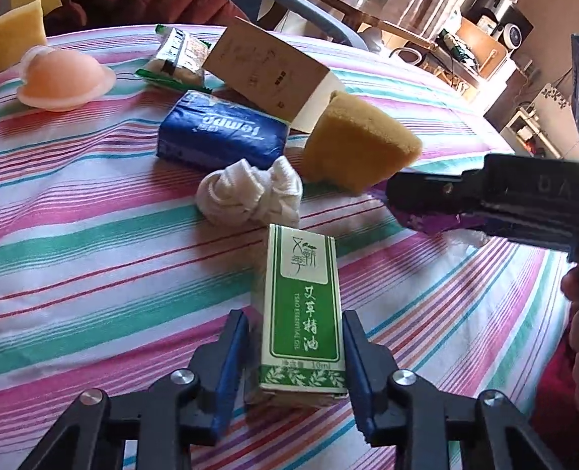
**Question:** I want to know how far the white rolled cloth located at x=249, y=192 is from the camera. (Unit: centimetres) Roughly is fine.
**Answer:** 14 centimetres.

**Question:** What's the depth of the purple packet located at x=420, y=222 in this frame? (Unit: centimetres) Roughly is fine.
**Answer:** Approximately 16 centimetres.

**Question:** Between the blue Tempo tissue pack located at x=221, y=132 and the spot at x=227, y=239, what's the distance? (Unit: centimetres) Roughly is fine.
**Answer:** The distance is about 6 centimetres.

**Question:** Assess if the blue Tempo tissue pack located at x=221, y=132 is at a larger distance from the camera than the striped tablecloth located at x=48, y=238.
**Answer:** Yes

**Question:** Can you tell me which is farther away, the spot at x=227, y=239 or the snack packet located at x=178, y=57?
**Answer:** The snack packet located at x=178, y=57 lies farther out.

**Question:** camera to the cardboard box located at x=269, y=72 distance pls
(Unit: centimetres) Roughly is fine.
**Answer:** Approximately 20 centimetres.

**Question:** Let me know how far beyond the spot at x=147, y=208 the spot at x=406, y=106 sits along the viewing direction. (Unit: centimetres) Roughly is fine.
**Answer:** It's 24 centimetres deeper.

